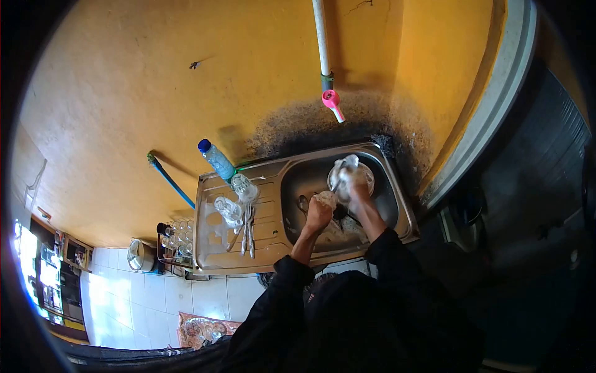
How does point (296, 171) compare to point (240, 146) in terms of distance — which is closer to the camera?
point (240, 146)

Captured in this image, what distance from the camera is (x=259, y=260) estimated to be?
52.7 centimetres

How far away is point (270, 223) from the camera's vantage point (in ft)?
1.926

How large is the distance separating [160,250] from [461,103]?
4.689 ft

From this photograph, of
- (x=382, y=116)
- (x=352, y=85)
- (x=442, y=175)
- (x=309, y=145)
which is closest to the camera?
(x=442, y=175)

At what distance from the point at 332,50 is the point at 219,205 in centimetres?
53.2

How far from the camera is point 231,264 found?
53.2 cm

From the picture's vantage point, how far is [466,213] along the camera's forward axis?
0.970 meters

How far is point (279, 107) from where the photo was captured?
20.09 inches

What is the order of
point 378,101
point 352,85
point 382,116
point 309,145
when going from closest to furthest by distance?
point 352,85
point 378,101
point 382,116
point 309,145

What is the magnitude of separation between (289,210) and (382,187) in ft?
1.117

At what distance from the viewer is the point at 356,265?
1.321 meters

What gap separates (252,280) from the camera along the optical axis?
4.441 feet

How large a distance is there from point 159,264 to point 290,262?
185.4cm

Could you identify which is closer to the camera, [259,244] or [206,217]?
[259,244]

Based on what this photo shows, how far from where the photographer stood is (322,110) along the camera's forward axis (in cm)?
54.4

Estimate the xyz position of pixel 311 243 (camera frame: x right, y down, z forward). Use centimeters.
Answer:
(1.4, 11.9, 40.8)

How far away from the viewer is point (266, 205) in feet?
2.022

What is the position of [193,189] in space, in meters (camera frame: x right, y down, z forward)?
(-0.484, 0.005, 0.735)

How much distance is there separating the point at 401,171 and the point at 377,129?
0.583ft

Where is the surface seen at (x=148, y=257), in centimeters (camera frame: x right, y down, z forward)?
(-152.0, 67.0, 131.2)

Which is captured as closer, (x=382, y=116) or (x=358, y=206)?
(x=358, y=206)

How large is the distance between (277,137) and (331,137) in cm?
18.8
